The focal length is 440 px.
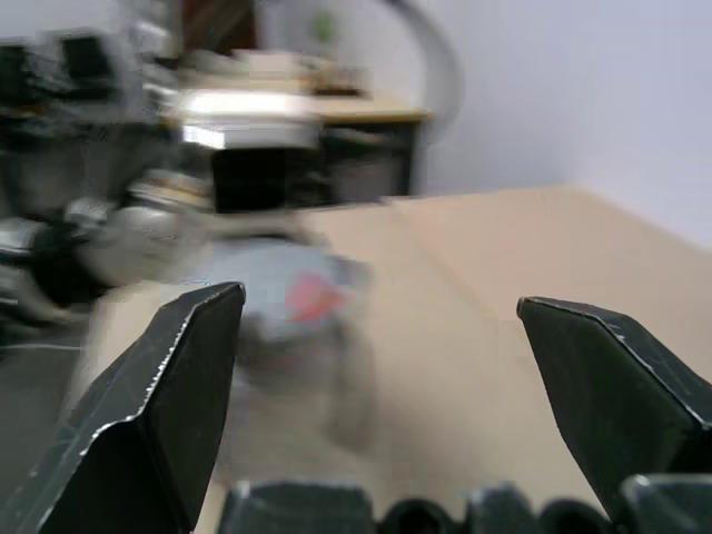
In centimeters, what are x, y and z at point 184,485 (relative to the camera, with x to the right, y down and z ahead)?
(-2.5, 3.3, 6.6)

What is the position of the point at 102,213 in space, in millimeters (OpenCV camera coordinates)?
(-142, -31, 252)

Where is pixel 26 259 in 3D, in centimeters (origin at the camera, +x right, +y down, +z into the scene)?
(-19.1, -0.4, 25.7)

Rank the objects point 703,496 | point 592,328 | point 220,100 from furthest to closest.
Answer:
point 220,100 → point 592,328 → point 703,496

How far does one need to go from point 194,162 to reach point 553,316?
14.2cm

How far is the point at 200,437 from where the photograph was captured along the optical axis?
7.2 cm

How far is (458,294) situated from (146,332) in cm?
45.7

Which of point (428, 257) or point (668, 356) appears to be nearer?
point (668, 356)

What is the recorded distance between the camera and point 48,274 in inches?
10.34

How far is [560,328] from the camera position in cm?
8.6

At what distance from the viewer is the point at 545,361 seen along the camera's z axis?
0.302ft

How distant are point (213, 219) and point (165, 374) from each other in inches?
5.20

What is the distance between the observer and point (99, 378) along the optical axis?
62mm

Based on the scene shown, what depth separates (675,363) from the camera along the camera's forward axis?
2.57 inches

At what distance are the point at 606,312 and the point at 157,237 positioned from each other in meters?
0.24

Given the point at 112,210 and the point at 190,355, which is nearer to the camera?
the point at 190,355

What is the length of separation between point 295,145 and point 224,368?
108 millimetres

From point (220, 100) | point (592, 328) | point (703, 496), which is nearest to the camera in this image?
point (703, 496)

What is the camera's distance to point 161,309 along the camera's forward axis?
78mm

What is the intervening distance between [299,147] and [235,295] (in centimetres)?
9.0

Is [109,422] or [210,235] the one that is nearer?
[109,422]

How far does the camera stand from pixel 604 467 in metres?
0.07

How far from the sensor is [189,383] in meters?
0.07
